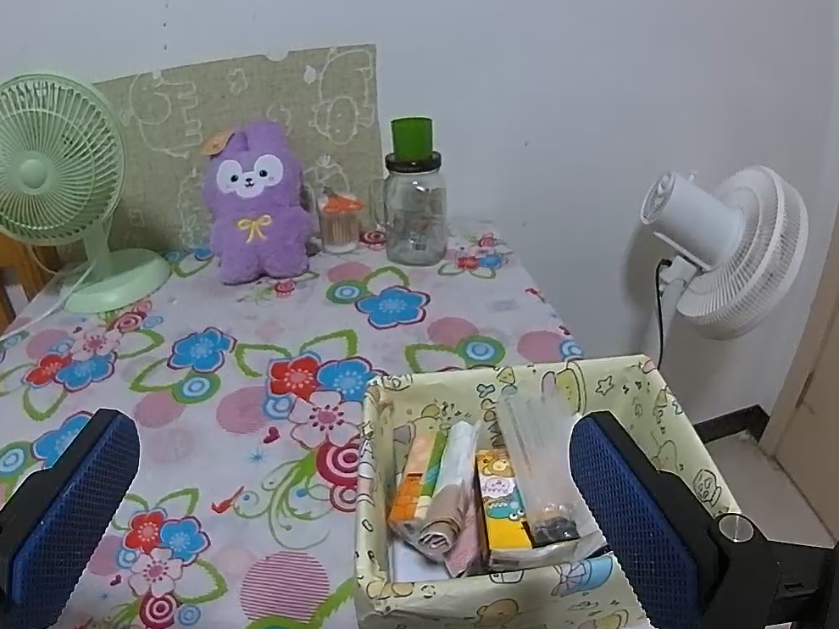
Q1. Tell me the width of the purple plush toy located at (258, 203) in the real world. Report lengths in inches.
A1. 5.0 inches

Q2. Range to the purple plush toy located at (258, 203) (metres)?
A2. 0.667 metres

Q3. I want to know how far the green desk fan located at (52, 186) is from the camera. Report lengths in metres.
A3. 0.528 metres

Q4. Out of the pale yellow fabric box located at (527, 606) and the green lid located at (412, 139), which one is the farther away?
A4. The green lid

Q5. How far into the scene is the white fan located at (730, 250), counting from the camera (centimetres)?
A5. 63.9 centimetres

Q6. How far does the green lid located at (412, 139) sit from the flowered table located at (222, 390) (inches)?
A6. 14.5 inches

